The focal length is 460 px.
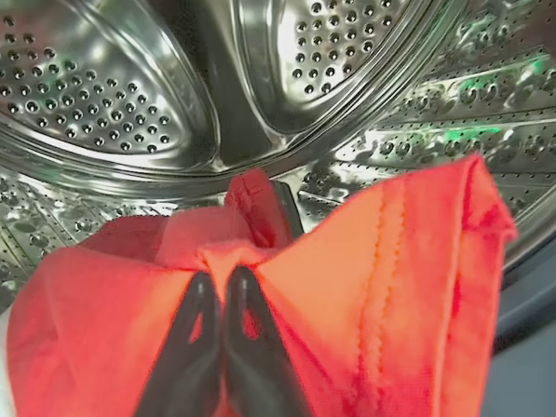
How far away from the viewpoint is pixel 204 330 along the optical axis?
0.264 feet

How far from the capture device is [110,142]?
40.4 cm

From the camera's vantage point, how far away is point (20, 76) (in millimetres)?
347

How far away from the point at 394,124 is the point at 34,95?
30.7cm

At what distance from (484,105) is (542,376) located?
219 mm

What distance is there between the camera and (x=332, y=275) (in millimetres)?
94

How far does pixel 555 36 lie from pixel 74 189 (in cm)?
38.2

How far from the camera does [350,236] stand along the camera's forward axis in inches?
3.75

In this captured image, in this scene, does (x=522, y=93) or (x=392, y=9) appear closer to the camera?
(x=522, y=93)

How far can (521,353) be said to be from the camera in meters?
0.17

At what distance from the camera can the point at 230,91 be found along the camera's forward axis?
395 mm

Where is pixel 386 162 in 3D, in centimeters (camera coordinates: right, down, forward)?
(9.1, -3.8, 38.9)

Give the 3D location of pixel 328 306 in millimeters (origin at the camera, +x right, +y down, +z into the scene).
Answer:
(10, 20, 93)

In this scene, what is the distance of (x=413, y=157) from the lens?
1.217 feet

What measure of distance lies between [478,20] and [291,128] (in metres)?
0.18

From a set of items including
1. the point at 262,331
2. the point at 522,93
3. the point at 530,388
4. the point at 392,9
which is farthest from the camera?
the point at 392,9

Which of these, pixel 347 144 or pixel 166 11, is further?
pixel 347 144

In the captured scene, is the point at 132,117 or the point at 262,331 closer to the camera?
the point at 262,331

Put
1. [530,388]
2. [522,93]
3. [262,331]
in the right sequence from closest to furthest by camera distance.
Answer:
[262,331] → [530,388] → [522,93]

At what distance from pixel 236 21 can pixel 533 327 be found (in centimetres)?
28.7

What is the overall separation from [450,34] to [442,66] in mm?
27

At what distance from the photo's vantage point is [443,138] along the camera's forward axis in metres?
0.35

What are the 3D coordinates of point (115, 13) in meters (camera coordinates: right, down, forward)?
(-0.121, -0.146, 0.326)
